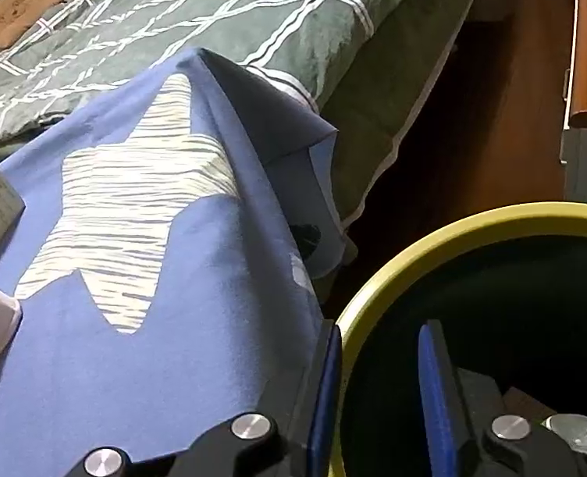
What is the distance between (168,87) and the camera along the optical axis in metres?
0.377

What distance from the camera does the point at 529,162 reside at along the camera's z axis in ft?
4.066

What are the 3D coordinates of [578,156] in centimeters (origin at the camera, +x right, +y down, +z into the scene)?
(33.4, -9.7, 49.1)

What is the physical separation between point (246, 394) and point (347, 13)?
0.835m

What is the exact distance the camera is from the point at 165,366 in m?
0.215

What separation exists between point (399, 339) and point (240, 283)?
98mm

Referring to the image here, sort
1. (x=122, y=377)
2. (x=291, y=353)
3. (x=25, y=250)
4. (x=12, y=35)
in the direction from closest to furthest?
(x=122, y=377) < (x=291, y=353) < (x=25, y=250) < (x=12, y=35)

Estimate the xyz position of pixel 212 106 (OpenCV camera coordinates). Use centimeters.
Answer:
(-6.8, -10.6, 38.0)

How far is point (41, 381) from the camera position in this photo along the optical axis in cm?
24.1

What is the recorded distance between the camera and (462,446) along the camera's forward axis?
0.240 ft

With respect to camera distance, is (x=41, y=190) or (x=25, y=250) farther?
(x=41, y=190)

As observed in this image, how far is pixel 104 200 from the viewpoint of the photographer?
332mm

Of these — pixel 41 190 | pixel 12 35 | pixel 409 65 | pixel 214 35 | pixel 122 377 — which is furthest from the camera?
pixel 12 35

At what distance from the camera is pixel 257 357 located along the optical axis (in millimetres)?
211

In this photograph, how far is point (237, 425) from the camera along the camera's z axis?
82mm

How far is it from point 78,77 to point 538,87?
1.480 metres

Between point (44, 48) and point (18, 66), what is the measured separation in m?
0.135

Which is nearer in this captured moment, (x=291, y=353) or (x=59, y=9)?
(x=291, y=353)

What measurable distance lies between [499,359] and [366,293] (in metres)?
0.129

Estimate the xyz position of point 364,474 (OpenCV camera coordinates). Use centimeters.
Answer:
(3.2, 12.1, 22.4)

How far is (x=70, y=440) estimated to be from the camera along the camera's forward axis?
0.206 meters

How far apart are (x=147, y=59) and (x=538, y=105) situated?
119.5cm
